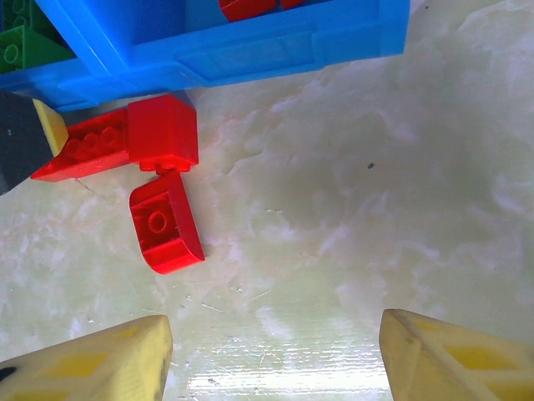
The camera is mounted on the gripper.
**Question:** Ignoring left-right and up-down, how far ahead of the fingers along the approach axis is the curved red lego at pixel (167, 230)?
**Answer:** 10.7 cm.

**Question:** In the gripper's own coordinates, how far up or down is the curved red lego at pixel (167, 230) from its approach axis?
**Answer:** Down: 2.9 cm.

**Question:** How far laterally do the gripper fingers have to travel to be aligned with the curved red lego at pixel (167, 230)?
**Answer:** Left: 6.5 cm.

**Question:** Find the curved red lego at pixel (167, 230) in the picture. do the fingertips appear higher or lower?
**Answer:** Lower.

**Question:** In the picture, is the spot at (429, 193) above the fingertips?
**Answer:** Yes.

